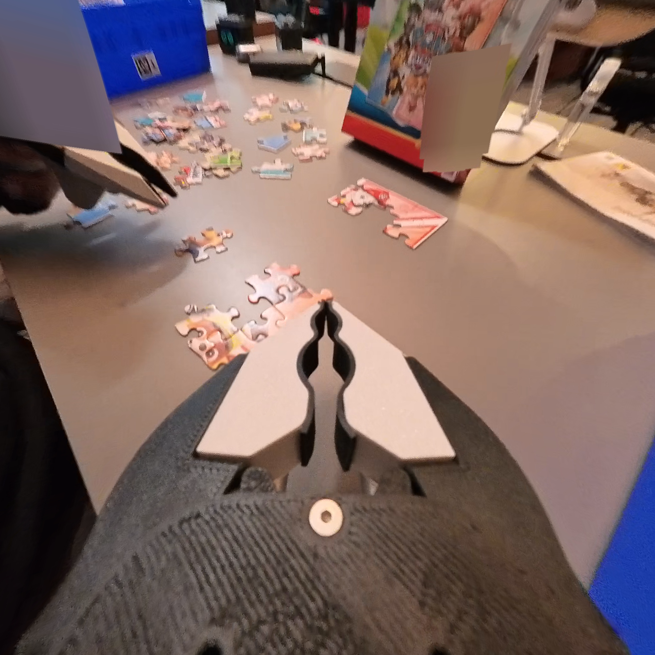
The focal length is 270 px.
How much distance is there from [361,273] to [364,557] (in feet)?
0.73

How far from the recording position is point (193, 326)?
21.2cm

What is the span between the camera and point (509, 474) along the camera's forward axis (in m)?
0.06

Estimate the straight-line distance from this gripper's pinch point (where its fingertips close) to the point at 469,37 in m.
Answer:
0.32

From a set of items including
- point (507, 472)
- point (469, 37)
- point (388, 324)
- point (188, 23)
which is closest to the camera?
point (507, 472)

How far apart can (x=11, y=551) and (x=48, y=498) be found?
1.18 inches

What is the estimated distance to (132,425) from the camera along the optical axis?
170 millimetres

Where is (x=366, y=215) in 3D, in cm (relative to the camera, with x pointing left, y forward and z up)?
(-4.2, 29.8, 12.1)

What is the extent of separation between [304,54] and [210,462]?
74.6cm

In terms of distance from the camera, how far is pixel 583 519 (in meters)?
0.15

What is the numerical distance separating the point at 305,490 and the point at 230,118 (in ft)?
1.73

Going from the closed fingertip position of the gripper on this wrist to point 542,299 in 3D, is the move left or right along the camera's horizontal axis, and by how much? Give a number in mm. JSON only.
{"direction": "right", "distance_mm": 182}

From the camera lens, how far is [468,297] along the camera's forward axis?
0.767 feet

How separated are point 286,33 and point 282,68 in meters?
0.15

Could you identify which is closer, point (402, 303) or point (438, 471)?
point (438, 471)

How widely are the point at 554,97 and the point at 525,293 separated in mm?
3639

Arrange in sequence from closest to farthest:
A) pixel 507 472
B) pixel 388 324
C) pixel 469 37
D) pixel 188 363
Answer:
pixel 507 472, pixel 188 363, pixel 388 324, pixel 469 37

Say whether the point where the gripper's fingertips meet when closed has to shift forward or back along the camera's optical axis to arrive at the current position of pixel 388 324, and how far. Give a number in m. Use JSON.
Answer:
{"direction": "forward", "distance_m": 0.064}

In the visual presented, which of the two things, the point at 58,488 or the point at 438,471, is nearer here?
the point at 438,471

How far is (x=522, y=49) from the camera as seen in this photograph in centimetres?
24.3

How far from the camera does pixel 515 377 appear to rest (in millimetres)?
192

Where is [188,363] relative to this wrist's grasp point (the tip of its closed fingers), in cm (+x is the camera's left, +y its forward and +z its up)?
(9.9, 4.2, -4.0)

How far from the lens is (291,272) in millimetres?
247

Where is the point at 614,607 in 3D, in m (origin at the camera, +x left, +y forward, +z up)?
(-0.125, 0.119, -0.121)

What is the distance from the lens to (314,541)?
1.85 inches

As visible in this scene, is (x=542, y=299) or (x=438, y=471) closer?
(x=438, y=471)

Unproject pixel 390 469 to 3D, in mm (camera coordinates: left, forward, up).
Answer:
(-15, 66, -34)
